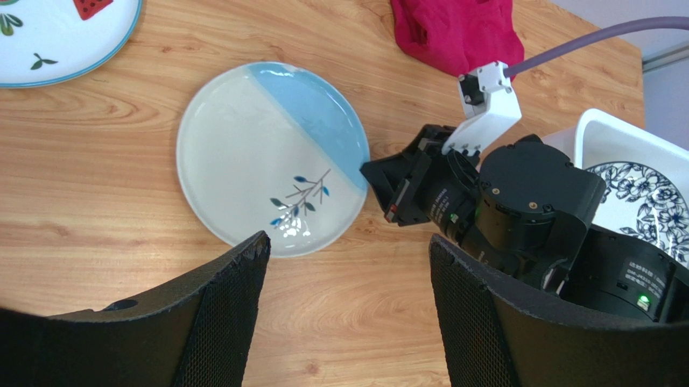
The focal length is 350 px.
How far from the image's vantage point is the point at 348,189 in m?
0.408

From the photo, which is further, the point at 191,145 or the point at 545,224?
the point at 191,145

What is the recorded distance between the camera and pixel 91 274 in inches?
11.77

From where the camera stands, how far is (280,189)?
37.2 centimetres

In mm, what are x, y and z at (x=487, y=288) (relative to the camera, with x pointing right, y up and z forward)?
(35, -23, 87)

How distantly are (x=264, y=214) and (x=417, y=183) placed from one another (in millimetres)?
161

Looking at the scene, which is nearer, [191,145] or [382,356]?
[191,145]

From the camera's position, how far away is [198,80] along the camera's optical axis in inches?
13.81

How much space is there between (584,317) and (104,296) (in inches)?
14.01

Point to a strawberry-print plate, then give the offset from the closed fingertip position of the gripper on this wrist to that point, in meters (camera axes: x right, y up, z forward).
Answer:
(57, 32), offset (-0.248, 0.159, 0.145)

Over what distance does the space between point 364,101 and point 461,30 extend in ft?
0.563

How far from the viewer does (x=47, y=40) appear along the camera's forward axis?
0.954 ft

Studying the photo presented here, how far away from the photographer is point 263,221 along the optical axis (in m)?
0.361

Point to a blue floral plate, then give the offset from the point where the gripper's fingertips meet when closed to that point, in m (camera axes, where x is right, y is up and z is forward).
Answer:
(647, 194), offset (0.364, 0.022, 0.272)

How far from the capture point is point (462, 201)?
28.9 centimetres

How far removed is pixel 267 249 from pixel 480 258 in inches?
7.32

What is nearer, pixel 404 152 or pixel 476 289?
pixel 476 289

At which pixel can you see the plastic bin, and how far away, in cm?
(602, 129), 38.8 cm

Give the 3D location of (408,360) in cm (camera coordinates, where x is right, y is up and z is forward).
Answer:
(7.5, -20.6, 43.7)

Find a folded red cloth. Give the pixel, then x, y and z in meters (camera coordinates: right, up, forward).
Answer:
[457,32], at (0.143, 0.217, 0.457)

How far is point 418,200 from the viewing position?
32.3 centimetres
